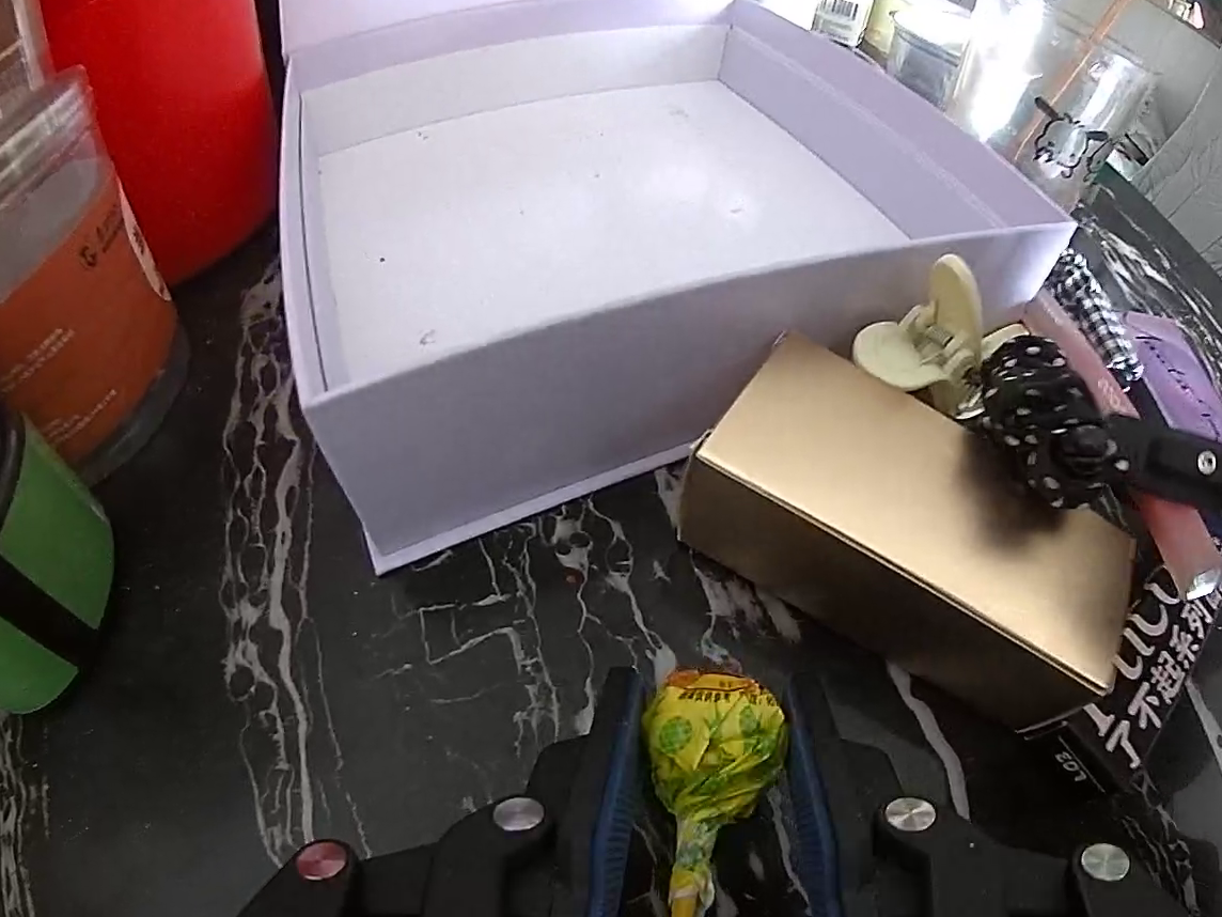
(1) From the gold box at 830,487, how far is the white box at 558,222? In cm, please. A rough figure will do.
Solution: 15cm
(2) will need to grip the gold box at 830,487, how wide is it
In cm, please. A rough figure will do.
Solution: 5cm
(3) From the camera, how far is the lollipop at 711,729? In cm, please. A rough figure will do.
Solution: 10cm
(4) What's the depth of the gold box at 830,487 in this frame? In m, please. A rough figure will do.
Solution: 0.13m
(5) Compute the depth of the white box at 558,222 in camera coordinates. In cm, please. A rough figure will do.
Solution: 21cm
